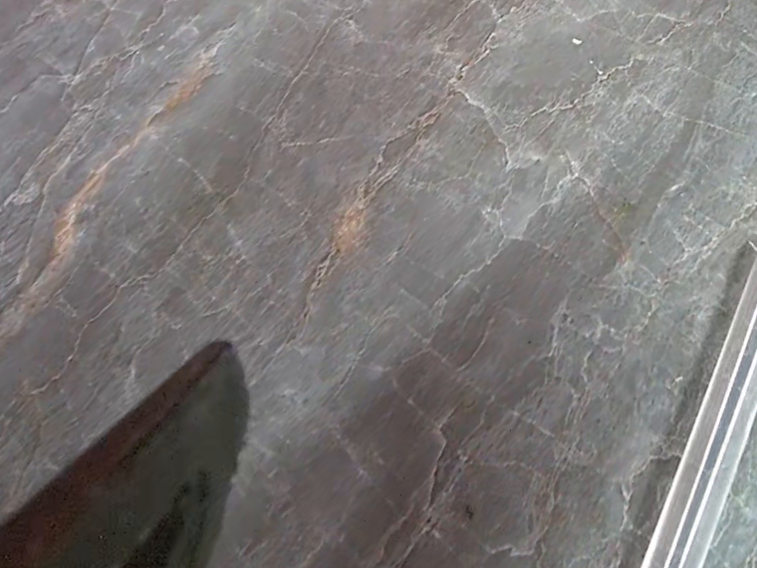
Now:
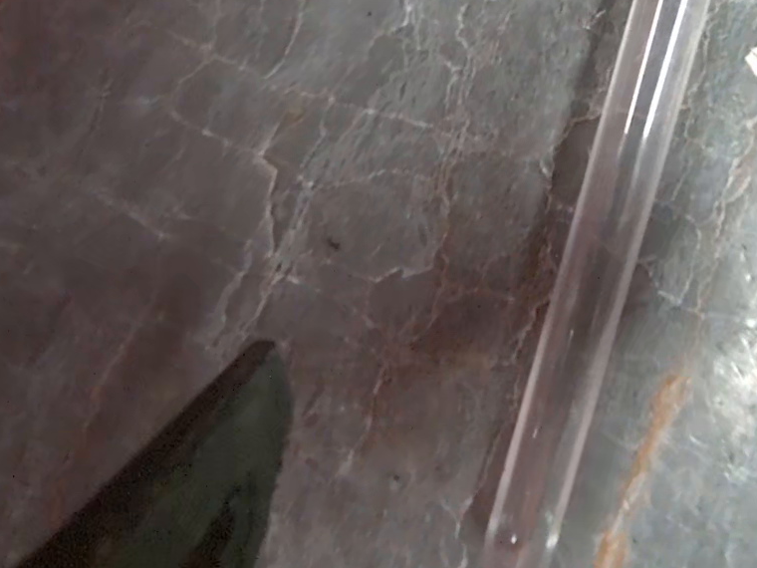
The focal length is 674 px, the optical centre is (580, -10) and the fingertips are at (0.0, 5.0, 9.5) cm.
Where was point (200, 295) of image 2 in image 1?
[372, 528]
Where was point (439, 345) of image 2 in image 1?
out of view
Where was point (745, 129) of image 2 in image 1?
out of view
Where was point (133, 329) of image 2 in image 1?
[322, 543]
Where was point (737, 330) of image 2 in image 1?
out of view
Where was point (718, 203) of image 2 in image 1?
[750, 559]
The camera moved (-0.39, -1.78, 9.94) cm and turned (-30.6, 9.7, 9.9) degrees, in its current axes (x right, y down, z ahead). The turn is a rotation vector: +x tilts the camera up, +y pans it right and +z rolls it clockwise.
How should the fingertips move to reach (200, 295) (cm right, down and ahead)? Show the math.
Same point in image 1: (372, 528)
Lens distortion: small, but non-square pixels can throw off triangulation
Depth ≈ 14.1 cm
Right of the camera ≈ -8.0 cm
Down from the camera ≈ 6.0 cm
From the fingertips = (right, down, depth) - fingertips = (-8.0, 6.0, 14.1) - (0.0, 5.0, 9.5) = (-8.0, 1.0, 4.6) cm
Is that point where the fingertips would close? no
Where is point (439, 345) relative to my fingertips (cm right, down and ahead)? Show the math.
Same point in image 1: out of view, so can't triangulate
Depth ≈ 14.1 cm
Right of the camera ≈ -2.9 cm
Down from the camera ≈ 6.9 cm
From the fingertips = (right, down, depth) - fingertips = (-2.9, 6.9, 14.1) - (0.0, 5.0, 9.5) = (-2.9, 1.9, 4.6) cm
Is that point where the fingertips would close? no
